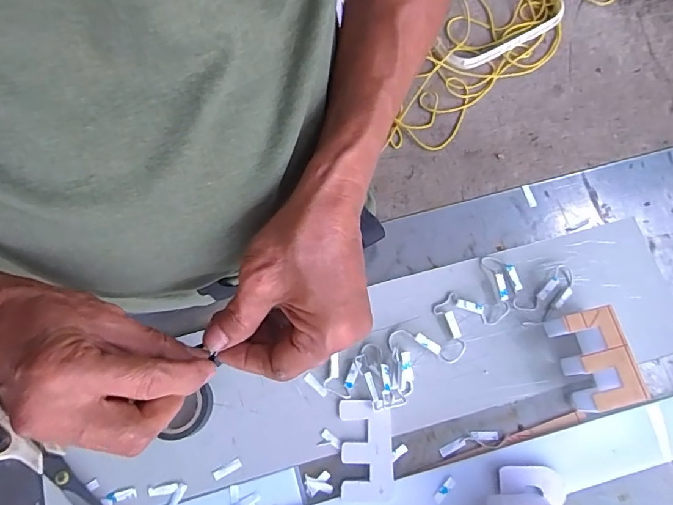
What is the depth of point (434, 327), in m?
0.432
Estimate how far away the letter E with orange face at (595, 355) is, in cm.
41.7
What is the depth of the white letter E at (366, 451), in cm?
41.2
